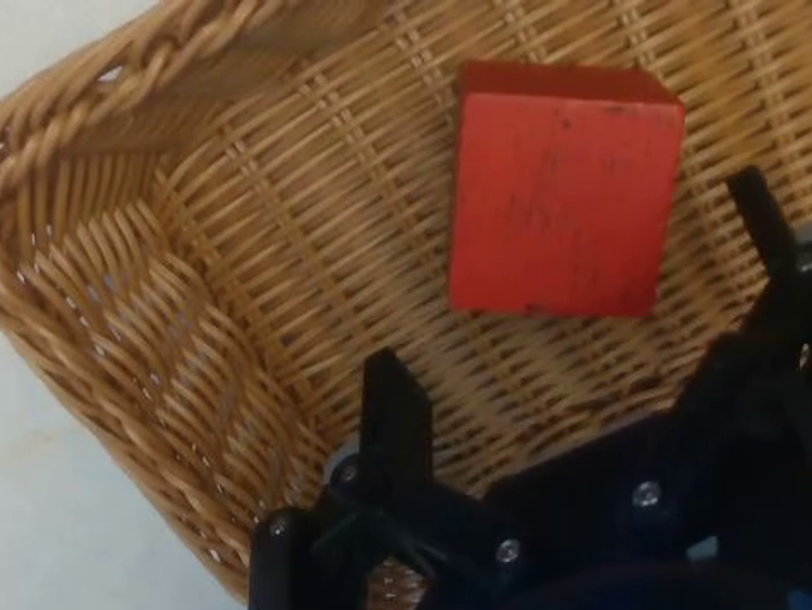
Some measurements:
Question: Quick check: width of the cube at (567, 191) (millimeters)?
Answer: 50 mm.

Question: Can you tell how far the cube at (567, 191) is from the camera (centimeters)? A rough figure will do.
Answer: 24 cm.

